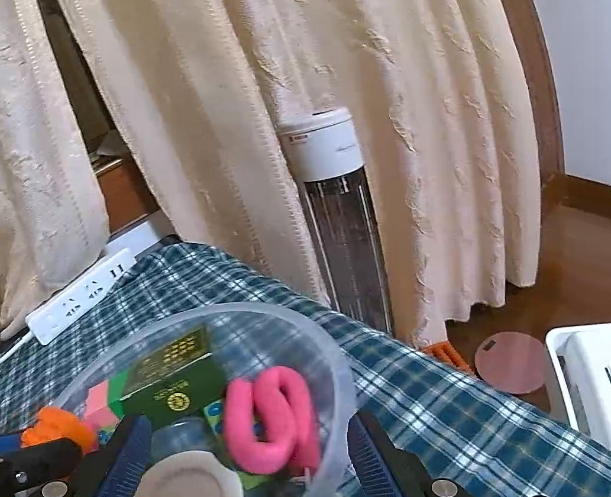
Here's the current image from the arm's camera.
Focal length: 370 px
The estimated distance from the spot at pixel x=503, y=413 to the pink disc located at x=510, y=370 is 101.7cm.
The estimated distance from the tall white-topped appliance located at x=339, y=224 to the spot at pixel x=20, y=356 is 53.9cm.
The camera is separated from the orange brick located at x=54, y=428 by 13.3cm.
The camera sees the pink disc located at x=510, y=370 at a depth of 96.8cm.
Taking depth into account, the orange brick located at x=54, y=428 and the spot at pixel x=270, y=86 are 56.7cm apart.
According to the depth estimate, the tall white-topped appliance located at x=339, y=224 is 61.7cm from the camera.
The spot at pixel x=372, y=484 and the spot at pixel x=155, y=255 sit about 46.2cm from each other.
